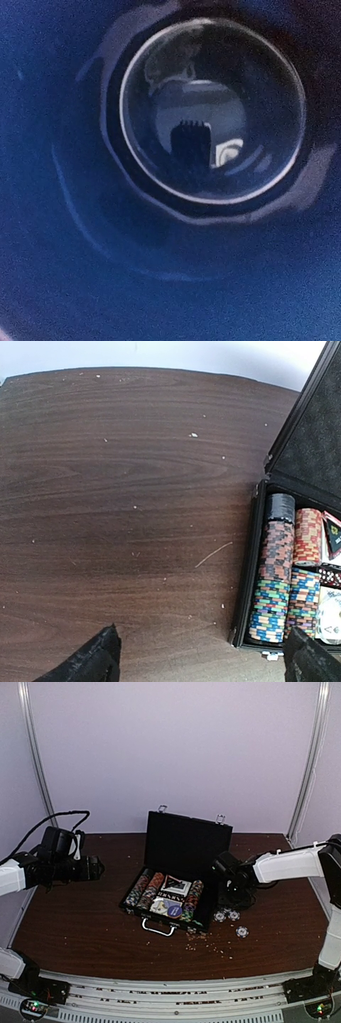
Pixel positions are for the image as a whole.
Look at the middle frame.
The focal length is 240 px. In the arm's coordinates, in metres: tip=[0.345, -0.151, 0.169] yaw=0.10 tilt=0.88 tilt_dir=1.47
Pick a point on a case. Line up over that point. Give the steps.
Case: pixel (246, 583)
Where the gripper would land: (166, 628)
Offset right in the image ≈ 0.080 m
Offset up in the image ≈ 0.048 m
Image right, in the arm's axes = (cos(yaw), sin(yaw)) = (cos(0.10), sin(0.10)) = (0.995, 0.100)
Image up, in the arm's axes = (-sin(yaw), cos(yaw)) = (-0.100, 0.995)
Move = offset right · image right + offset up · image up = 0.080 · (0.995, 0.100) + 0.048 · (-0.100, 0.995) = (0.075, 0.056) m
Goal = tip + move = (0.345, -0.151) + (0.075, 0.056) = (0.420, -0.095) m
Distance to move = √(0.075² + 0.056²) = 0.094 m
Lined up before the move (within 0.02 m)? 0.094 ≥ 0.02, so no
